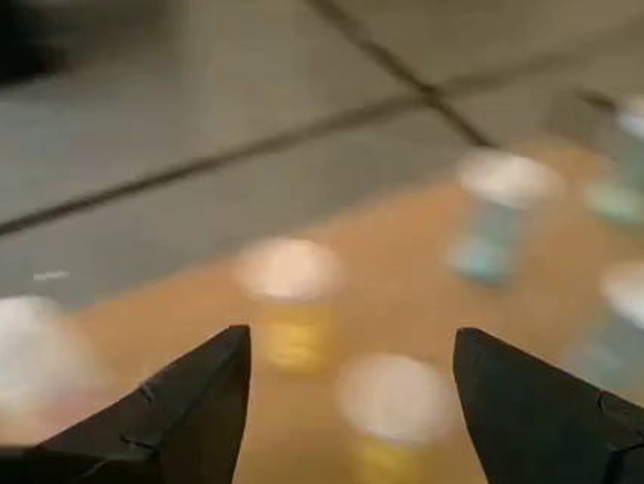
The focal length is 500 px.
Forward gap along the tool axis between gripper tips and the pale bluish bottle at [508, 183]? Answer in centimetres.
Approximately 11.2 centimetres.

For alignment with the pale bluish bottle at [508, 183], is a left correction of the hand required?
No

